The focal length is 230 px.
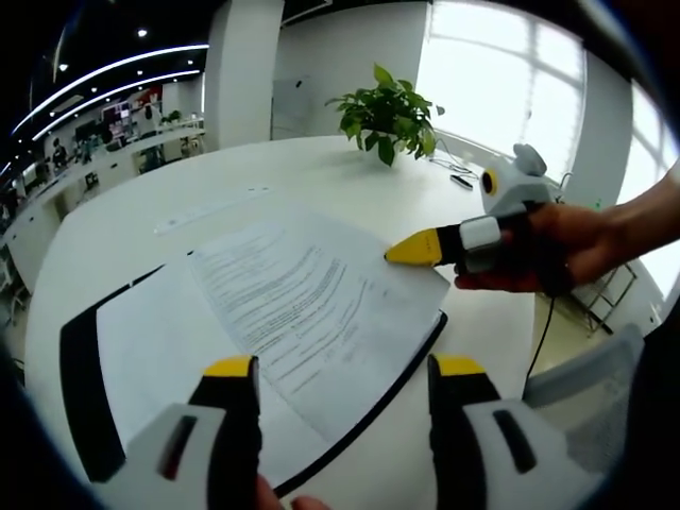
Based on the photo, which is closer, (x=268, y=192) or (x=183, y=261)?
(x=183, y=261)

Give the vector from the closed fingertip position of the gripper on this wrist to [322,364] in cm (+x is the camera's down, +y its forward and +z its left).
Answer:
(3.9, 6.6, 2.2)

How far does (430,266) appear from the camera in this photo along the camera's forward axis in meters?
0.19

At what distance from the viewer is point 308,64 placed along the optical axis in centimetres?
227.9

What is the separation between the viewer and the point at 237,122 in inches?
83.94

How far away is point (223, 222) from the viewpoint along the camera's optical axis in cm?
36.0

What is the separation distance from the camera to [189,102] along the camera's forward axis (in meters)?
4.38

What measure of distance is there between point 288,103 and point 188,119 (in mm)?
2962

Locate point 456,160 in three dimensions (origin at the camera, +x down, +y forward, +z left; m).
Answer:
(-0.638, 1.288, -0.767)

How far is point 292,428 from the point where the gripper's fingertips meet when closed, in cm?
8.9

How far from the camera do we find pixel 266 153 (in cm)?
77.6

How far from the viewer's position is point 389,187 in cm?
59.2

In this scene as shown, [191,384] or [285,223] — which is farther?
[285,223]

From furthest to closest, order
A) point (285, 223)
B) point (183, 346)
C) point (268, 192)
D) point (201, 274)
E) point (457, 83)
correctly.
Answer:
point (457, 83) > point (268, 192) > point (285, 223) > point (201, 274) > point (183, 346)

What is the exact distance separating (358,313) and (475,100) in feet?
7.89

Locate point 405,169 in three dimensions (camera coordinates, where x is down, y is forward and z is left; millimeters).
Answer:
(-330, 798, -239)

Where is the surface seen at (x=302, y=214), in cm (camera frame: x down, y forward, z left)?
(-7.5, 40.3, 7.5)

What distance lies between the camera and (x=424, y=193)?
1.946 feet

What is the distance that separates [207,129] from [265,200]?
2.73 m

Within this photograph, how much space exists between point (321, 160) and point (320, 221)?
448mm

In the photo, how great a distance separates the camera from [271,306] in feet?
0.74

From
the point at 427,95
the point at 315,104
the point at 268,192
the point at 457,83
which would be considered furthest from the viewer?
the point at 315,104

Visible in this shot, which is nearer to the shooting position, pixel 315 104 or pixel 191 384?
pixel 191 384

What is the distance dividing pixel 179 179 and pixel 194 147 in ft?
15.14

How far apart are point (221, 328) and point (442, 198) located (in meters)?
0.62

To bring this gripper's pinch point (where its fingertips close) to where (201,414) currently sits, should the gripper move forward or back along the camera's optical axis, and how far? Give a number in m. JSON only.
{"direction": "back", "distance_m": 0.070}

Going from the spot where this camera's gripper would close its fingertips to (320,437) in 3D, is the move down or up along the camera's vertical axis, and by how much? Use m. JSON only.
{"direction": "down", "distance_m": 0.081}
